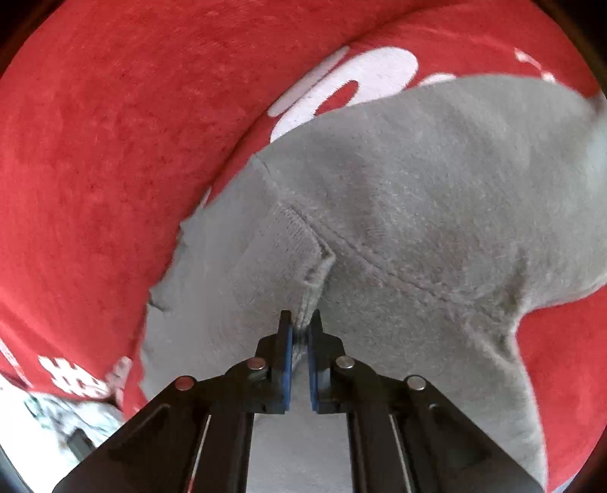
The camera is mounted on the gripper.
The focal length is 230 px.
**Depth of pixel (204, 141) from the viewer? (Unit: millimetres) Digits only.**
154

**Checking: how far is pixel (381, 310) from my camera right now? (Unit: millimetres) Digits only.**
115

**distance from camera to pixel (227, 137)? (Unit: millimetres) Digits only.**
167

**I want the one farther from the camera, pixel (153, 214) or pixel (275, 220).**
pixel (153, 214)

